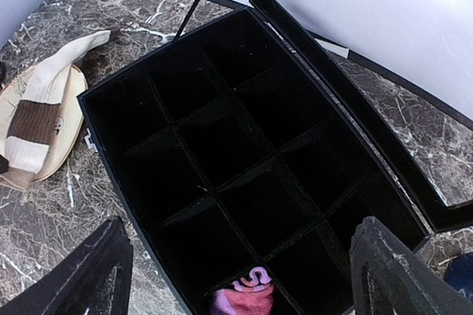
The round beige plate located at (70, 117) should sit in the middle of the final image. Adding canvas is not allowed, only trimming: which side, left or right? right
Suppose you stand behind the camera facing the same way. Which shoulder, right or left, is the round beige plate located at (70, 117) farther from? right
